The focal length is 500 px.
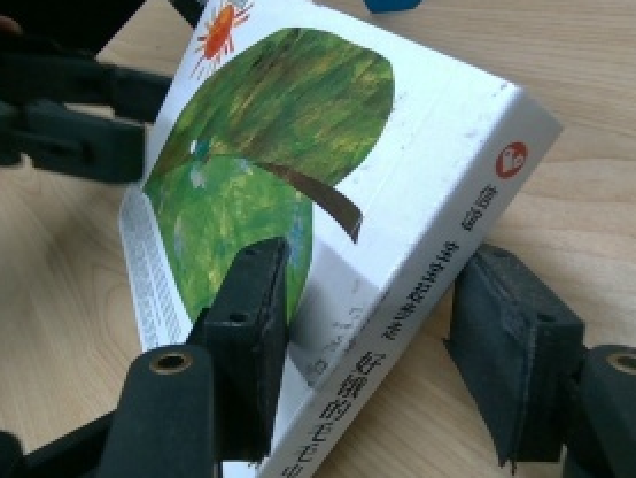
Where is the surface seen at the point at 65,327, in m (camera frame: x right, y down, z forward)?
(-0.124, 0.043, 0.246)

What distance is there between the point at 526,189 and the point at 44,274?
0.267 meters

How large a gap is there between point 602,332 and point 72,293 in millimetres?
244

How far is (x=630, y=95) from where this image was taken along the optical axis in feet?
0.457

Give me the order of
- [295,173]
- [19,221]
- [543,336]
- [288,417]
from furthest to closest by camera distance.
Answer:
[19,221], [295,173], [288,417], [543,336]

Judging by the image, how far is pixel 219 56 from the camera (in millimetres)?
189

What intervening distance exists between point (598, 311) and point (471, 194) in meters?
0.059

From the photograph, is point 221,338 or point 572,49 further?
point 572,49

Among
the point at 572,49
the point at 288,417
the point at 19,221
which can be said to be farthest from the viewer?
the point at 19,221

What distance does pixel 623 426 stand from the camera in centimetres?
5.4

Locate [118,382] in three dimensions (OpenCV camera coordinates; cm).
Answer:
(-7.9, 5.7, 19.9)

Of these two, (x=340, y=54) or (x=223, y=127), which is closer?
(x=340, y=54)

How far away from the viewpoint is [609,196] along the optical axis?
0.417 ft

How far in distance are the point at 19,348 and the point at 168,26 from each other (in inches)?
10.74

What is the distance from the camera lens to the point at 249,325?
0.069 metres

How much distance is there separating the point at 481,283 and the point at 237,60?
0.129 m

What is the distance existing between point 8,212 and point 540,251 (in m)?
0.395

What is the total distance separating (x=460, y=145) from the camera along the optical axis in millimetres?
77

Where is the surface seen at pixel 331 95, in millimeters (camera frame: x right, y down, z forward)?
(3, -31, 110)

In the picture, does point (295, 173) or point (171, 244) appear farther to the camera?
point (171, 244)

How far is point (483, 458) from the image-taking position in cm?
11.2

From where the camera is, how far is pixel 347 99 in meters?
0.102

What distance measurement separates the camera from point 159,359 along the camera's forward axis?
67mm
